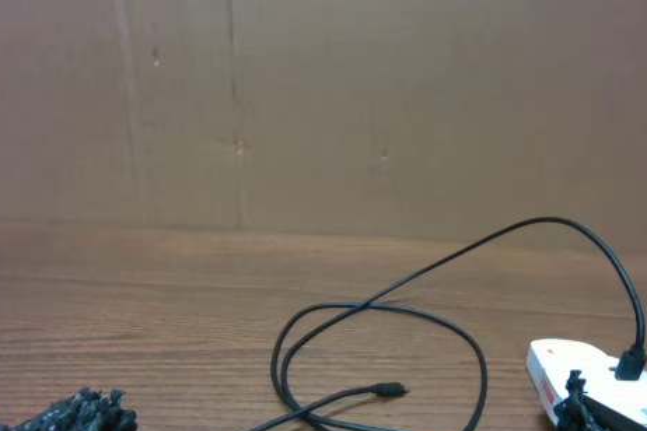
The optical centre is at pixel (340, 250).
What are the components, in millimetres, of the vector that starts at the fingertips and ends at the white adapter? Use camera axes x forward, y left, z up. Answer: (265, -173, -50)
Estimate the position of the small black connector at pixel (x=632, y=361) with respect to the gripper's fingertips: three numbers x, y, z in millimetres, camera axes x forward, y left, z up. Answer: (195, -187, -37)
